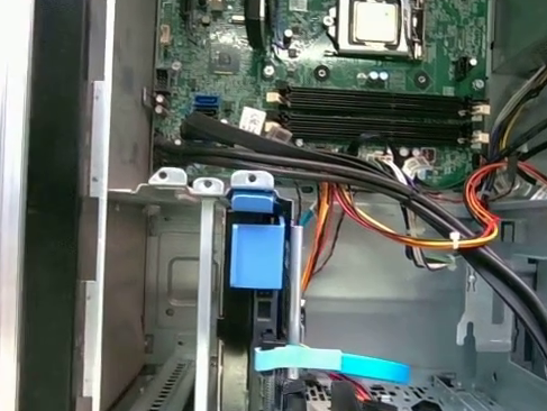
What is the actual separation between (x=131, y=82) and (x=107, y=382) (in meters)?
0.171

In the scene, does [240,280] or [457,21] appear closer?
[240,280]

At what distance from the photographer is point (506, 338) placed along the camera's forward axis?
279mm

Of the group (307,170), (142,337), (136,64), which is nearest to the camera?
(307,170)

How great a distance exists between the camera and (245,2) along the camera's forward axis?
0.262 m

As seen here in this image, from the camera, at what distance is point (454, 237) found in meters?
0.239

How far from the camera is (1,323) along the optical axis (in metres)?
0.333

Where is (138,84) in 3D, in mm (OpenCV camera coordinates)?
(-86, -77, 289)

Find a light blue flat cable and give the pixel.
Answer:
(330,364)

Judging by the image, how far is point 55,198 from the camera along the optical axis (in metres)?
0.164

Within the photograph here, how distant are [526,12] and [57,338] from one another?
0.337 meters

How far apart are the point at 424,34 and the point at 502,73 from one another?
0.073 meters

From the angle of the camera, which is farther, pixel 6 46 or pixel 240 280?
pixel 6 46

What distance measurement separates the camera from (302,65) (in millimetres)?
327

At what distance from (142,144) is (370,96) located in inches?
6.43

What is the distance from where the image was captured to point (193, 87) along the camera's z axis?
32.4 cm

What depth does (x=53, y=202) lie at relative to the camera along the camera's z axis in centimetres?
16.3

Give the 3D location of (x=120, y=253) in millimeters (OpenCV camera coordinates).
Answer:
(-91, 29, 267)
